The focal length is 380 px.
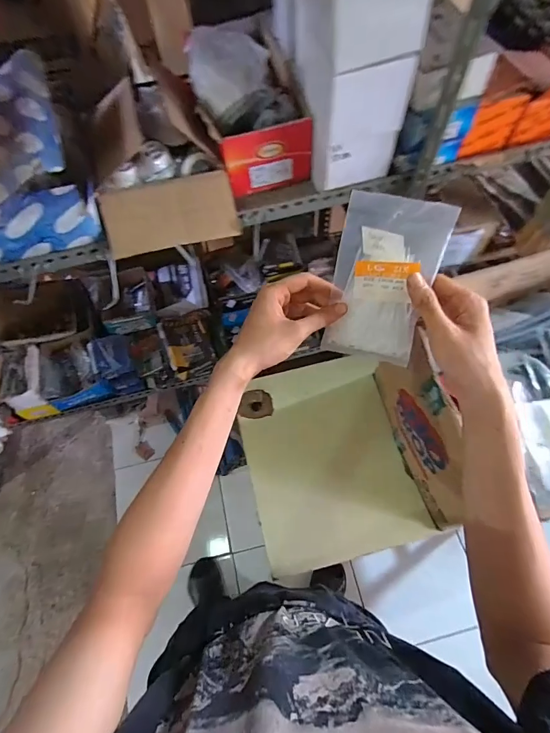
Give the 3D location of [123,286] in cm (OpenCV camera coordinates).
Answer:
(-45.7, -24.2, 113.7)

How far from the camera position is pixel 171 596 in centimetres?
129.4

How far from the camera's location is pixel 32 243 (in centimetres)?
57.6

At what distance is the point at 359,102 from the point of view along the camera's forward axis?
1.697ft

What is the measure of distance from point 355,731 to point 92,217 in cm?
66.8

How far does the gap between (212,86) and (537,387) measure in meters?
0.652

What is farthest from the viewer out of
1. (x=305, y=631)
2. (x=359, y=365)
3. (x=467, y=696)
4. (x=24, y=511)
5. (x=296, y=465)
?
(x=24, y=511)

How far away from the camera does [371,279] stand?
37.4cm

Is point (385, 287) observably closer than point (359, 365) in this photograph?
Yes

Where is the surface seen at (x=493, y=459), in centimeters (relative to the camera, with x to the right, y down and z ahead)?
(19.9, 8.5, 34.5)

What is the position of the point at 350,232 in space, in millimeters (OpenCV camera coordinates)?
(71, -127, 357)

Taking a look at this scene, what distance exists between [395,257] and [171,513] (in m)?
0.315

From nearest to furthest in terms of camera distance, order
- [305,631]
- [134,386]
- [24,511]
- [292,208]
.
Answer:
1. [305,631]
2. [292,208]
3. [134,386]
4. [24,511]

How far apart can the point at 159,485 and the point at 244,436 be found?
0.452 meters

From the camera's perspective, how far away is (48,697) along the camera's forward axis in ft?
0.796

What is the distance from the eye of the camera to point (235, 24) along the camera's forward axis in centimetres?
73.1

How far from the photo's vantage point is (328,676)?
0.299 meters

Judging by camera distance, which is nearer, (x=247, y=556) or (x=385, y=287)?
(x=385, y=287)

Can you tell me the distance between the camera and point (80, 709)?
0.235 m

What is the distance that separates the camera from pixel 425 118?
0.562 meters

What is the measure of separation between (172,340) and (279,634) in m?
0.848

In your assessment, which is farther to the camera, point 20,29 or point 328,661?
point 20,29

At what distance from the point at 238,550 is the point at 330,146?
1.342 metres
